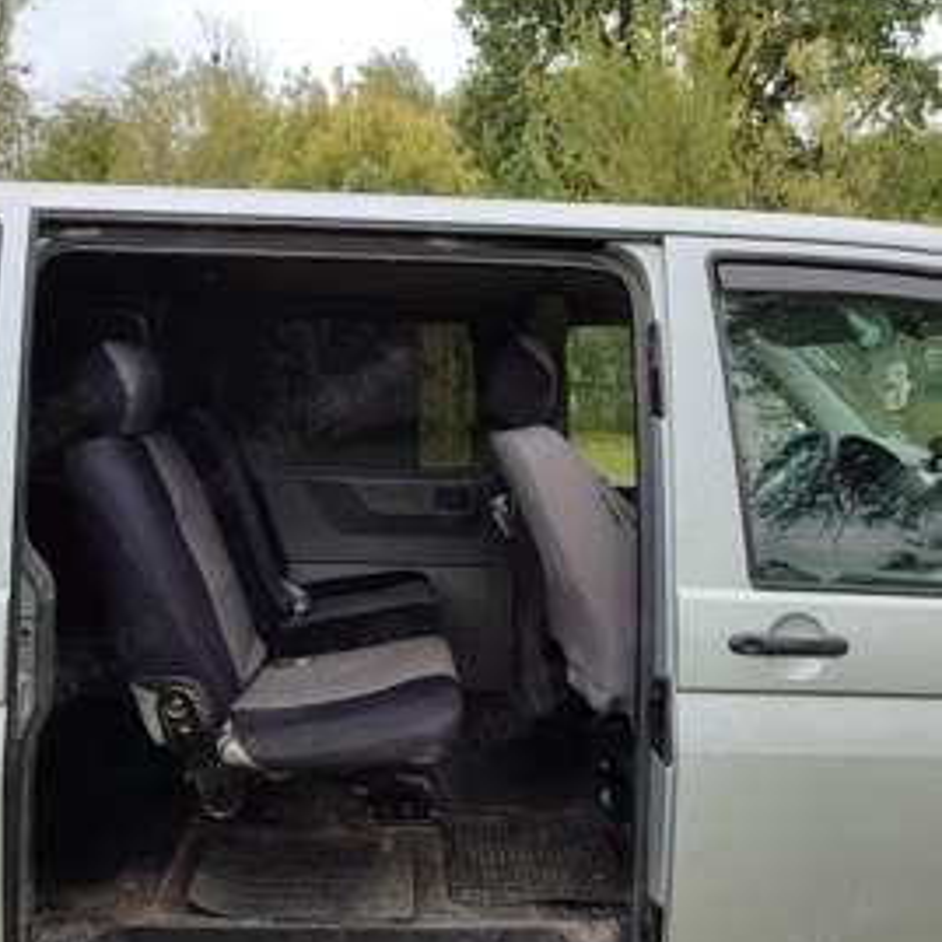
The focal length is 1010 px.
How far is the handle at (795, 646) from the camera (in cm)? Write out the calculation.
Endpoints: (728, 646), (848, 646)
Real span: about 21.1 cm
Span in the image = 848 - 728 = 120 px
Distance from the camera = focal length * real span / span in the image = 1010 * 21.1 / 120 = 177.6 cm
